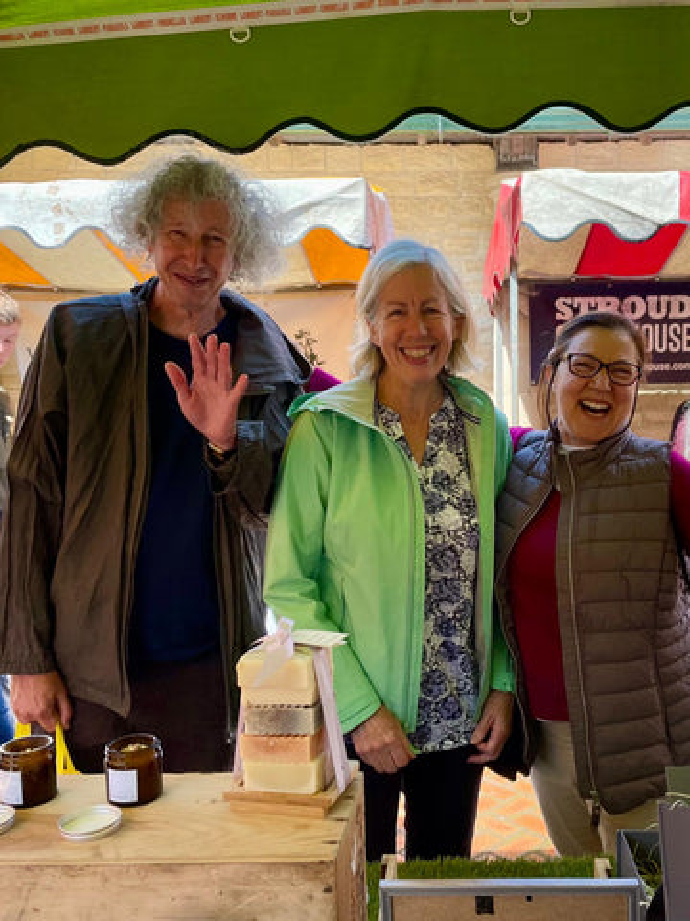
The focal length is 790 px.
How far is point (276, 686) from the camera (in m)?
0.994
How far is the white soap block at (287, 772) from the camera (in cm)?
103.3
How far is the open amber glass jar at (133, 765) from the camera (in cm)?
106.9
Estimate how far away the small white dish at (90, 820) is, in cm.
99.6
